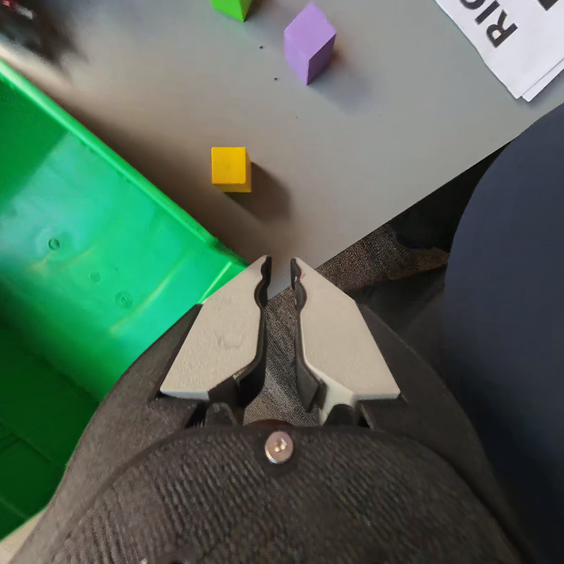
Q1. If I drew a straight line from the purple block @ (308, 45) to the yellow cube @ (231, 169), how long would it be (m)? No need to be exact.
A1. About 0.09m.

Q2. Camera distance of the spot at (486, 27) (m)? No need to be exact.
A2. 0.17m.

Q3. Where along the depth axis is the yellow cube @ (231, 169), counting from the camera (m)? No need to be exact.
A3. Around 0.17m.

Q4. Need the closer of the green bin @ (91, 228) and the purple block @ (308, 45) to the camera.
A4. the purple block

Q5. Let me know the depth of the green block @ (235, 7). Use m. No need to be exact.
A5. About 0.17m.

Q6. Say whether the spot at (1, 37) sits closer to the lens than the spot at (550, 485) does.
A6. No

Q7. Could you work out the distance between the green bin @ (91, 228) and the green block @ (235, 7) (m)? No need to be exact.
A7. About 0.20m, straight-line.

